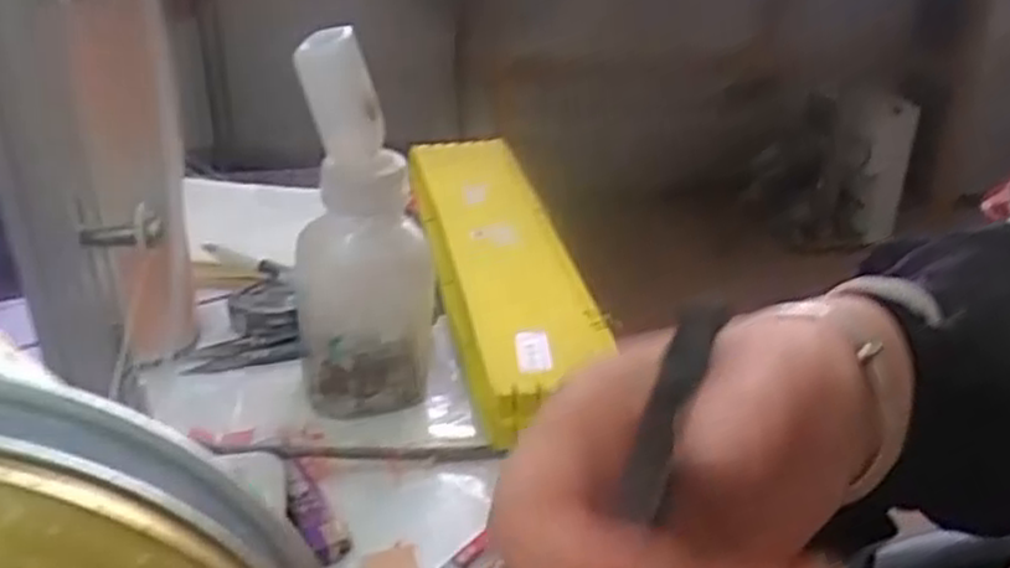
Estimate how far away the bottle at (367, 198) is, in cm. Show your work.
Endpoints: (349, 25), (346, 418)
True span ≈ 18.0 cm
Apparent span = √((349 − 346)² + (418 − 25)²) = 393 px
Focal length ≈ 910 px
Distance from the camera = focal length × true span / apparent span = 910 × 18.0 / 393 = 41.7 cm
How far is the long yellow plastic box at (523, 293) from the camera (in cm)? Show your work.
Endpoints: (413, 146), (512, 445)
True span ≈ 19.0 cm
Apparent span = √((512 − 413)² + (445 − 146)²) = 315 px
Distance from the camera = focal length × true span / apparent span = 910 × 19.0 / 315 = 54.9 cm
